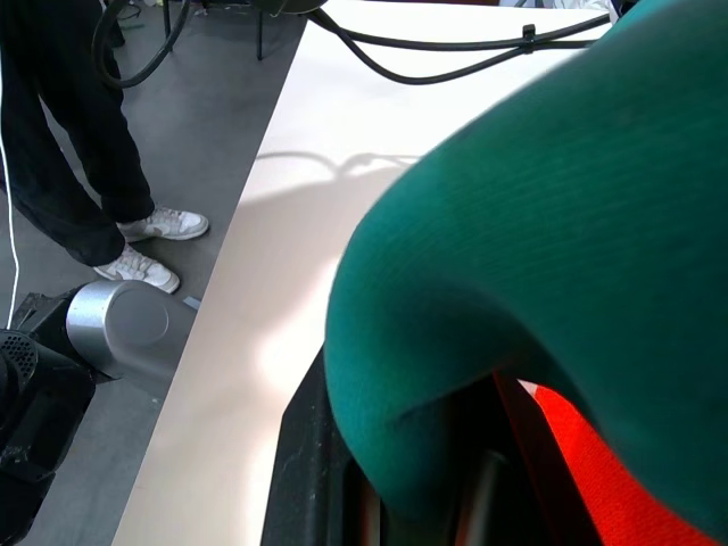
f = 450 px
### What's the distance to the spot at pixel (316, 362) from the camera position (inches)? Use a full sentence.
The depth of the spot at pixel (316, 362) is 2.9 in.

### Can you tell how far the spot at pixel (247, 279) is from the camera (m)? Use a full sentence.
The distance from the camera to the spot at pixel (247, 279) is 0.293 m.

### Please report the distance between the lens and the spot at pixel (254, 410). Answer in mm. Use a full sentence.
Relative to the camera, the spot at pixel (254, 410) sits at a depth of 245 mm.

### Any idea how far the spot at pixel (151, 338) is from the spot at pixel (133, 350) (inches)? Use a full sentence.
The spot at pixel (151, 338) and the spot at pixel (133, 350) are 0.8 in apart.

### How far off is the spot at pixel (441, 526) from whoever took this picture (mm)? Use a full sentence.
The spot at pixel (441, 526) sits 62 mm from the camera.

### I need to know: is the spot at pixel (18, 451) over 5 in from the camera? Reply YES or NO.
YES

